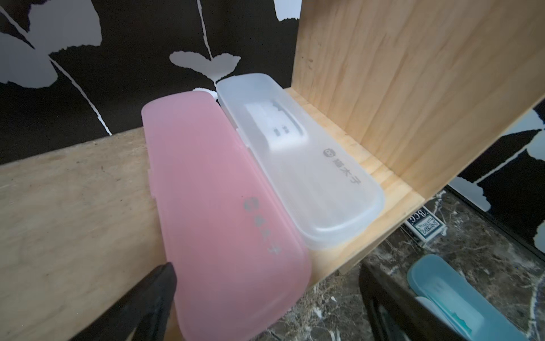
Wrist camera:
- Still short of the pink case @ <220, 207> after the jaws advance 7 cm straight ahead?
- no
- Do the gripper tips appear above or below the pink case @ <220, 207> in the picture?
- below
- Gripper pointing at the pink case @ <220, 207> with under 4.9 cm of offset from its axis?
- yes
